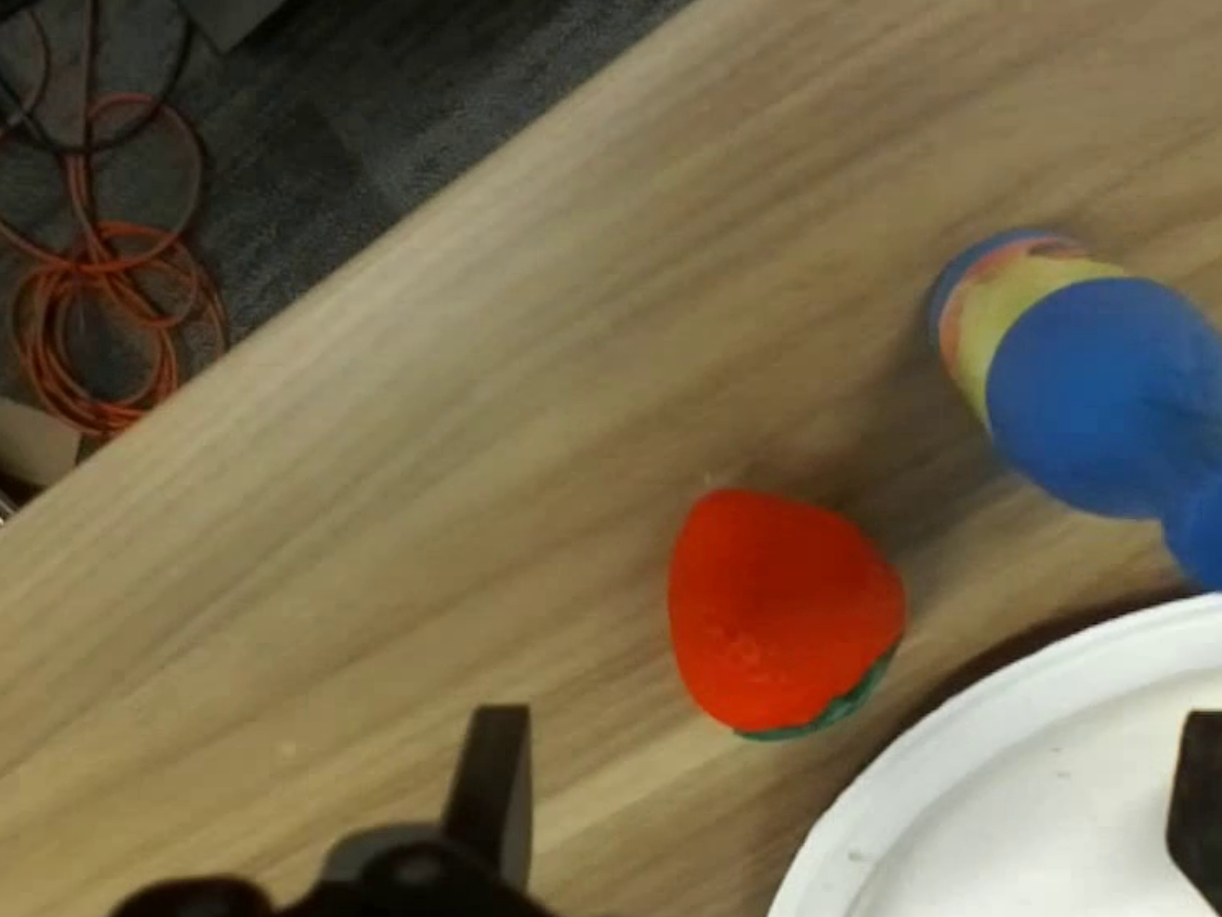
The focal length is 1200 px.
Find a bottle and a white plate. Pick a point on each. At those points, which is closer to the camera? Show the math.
Bottle: at (1088, 357), depth ≈ 15.9 cm
White plate: at (986, 870), depth ≈ 27.8 cm
Comparison: 15.9 < 27.8
Closer to the camera: bottle
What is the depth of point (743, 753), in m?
0.270
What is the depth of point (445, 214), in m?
0.225
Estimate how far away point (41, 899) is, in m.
0.296
